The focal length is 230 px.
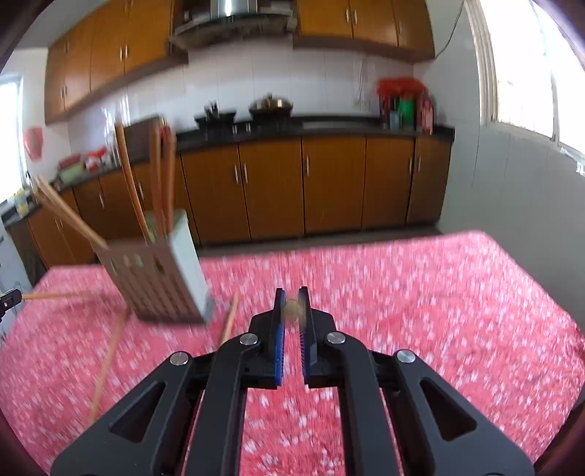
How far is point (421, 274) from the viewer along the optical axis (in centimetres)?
35.3

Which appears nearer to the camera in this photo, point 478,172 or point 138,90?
point 478,172

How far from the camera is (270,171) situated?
1368 millimetres

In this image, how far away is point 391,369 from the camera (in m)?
0.064

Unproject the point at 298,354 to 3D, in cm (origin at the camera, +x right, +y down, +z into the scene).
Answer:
(0.8, 14.0, 24.7)

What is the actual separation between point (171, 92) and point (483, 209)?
2.628 meters

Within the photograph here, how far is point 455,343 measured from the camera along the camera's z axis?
0.221 metres

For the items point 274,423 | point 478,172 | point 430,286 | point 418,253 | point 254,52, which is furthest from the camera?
point 254,52

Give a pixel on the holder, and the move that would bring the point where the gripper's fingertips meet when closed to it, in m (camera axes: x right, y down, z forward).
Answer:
[161,282], offset (-0.162, 0.018, 0.113)

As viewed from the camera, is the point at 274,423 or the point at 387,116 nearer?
the point at 274,423

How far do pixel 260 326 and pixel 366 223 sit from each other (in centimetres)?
164.4

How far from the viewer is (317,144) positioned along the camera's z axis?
1.306 meters

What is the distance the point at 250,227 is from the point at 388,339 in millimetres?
1384

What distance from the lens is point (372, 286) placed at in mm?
342

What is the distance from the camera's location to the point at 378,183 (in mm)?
1463

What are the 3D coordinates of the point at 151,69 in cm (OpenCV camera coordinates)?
(-112.2, -134.8, 115.0)

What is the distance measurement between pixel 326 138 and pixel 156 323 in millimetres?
1321

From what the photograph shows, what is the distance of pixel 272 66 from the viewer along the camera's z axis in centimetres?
146.8
